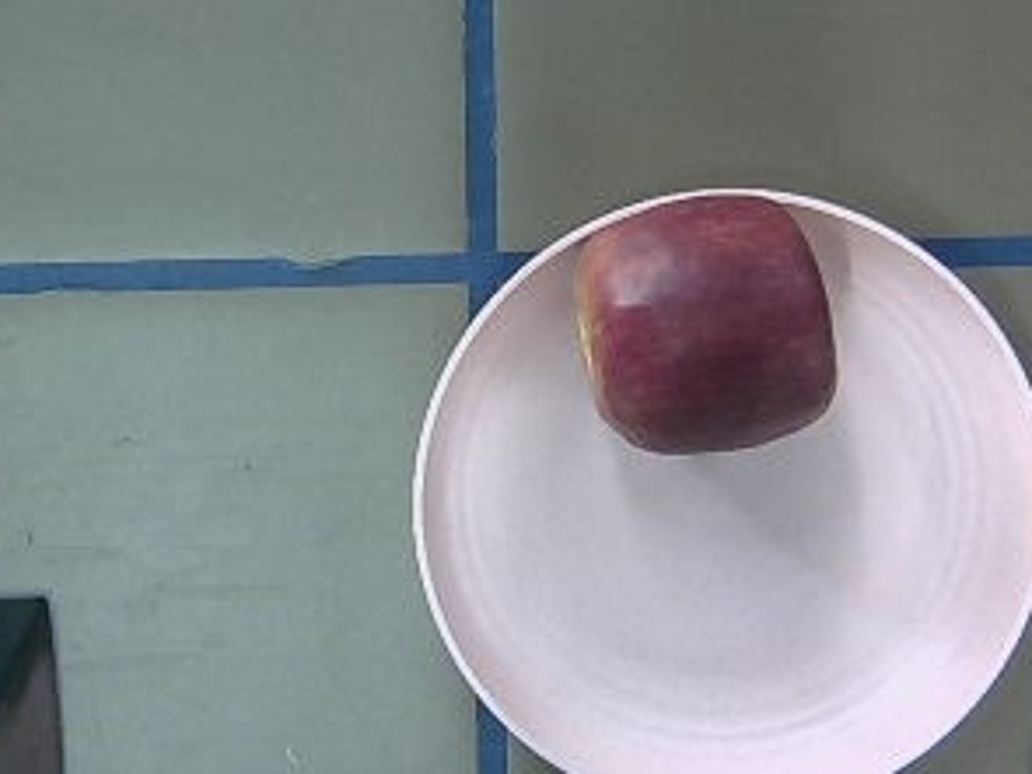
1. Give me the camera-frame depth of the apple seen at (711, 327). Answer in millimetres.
452 mm.
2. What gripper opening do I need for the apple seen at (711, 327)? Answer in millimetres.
72 mm.
